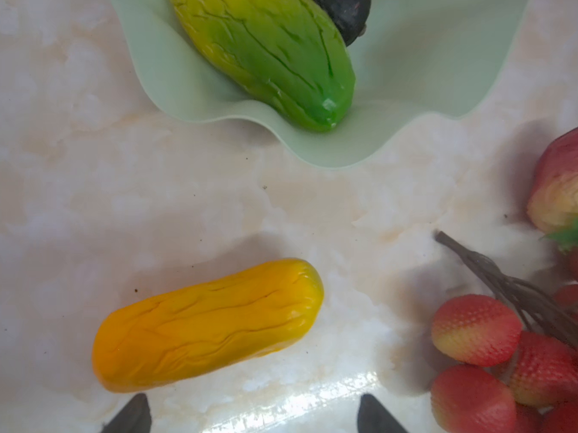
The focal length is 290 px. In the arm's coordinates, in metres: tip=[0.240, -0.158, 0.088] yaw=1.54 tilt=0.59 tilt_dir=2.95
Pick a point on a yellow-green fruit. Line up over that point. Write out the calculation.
Yellow-green fruit: pixel (266, 35)
Going straight down, the gripper lands at: (239, 369)
Gap right in the image ≈ 0.011 m
Gap up in the image ≈ 0.149 m
Image right, in the arm's axes = (cos(yaw), sin(yaw)) = (cos(1.54), sin(1.54)) = (0.031, 1.000)
Image up, in the arm's axes = (-sin(yaw), cos(yaw)) = (-1.000, 0.031)
Move = gap right · image right + gap up · image up = 0.011 · (0.031, 1.000) + 0.149 · (-1.000, 0.031) = (-0.149, 0.016) m
Target = tip + move = (0.240, -0.158) + (-0.149, 0.016) = (0.091, -0.142) m
Length of the move = √((-0.149)² + 0.016²) = 0.150 m
Lined up to begin with (within 0.02 m)? 0.150 ≥ 0.02, so no
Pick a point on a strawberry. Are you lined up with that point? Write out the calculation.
Strawberry: pixel (474, 329)
Going straight down, the gripper lands at: (239, 369)
Gap right in the image ≈ 0.120 m
Gap up in the image ≈ 0.016 m
Image right, in the arm's axes = (cos(yaw), sin(yaw)) = (cos(1.54), sin(1.54)) = (0.031, 1.000)
Image up, in the arm's axes = (-sin(yaw), cos(yaw)) = (-1.000, 0.031)
Move = gap right · image right + gap up · image up = 0.120 · (0.031, 1.000) + 0.016 · (-1.000, 0.031) = (-0.012, 0.120) m
Target = tip + move = (0.240, -0.158) + (-0.012, 0.120) = (0.228, -0.038) m
Length of the move = √((-0.012)² + 0.120²) = 0.121 m
Lined up (within 0.02 m)? 0.121 ≥ 0.02, so no
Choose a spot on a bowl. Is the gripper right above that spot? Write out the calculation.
Bowl: pixel (429, 55)
Going straight down, the gripper lands at: (239, 369)
Gap right in the image ≈ 0.106 m
Gap up in the image ≈ 0.157 m
Image right, in the arm's axes = (cos(yaw), sin(yaw)) = (cos(1.54), sin(1.54)) = (0.031, 1.000)
Image up, in the arm's axes = (-sin(yaw), cos(yaw)) = (-1.000, 0.031)
Move = gap right · image right + gap up · image up = 0.106 · (0.031, 1.000) + 0.157 · (-1.000, 0.031) = (-0.154, 0.111) m
Target = tip + move = (0.240, -0.158) + (-0.154, 0.111) = (0.086, -0.047) m
Length of the move = √((-0.154)² + 0.111²) = 0.190 m
Lined up (within 0.02 m)? 0.190 ≥ 0.02, so no
